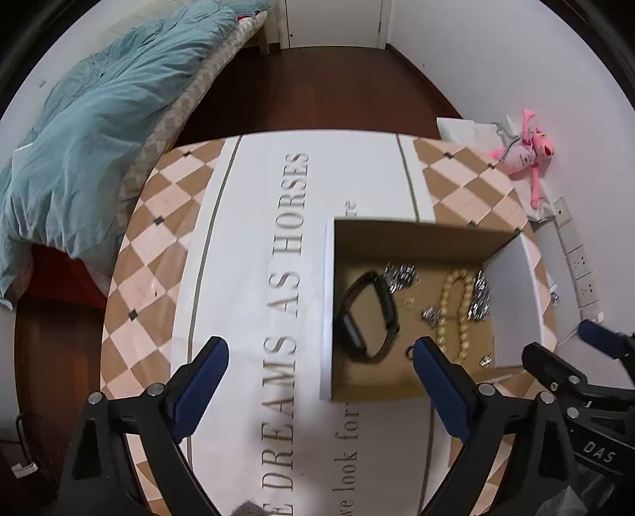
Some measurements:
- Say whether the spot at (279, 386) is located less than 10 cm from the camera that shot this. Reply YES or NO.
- NO
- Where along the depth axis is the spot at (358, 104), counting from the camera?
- Looking through the camera, the spot at (358, 104) is about 105.1 cm away.
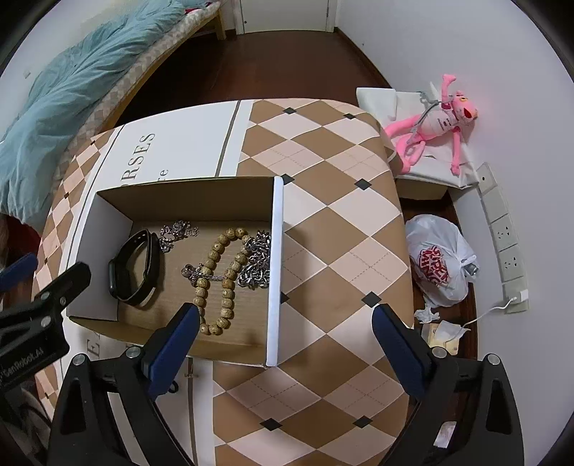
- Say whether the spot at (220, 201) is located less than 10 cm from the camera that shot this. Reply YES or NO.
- NO
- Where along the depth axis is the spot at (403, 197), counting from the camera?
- Looking through the camera, the spot at (403, 197) is about 62.9 cm away.
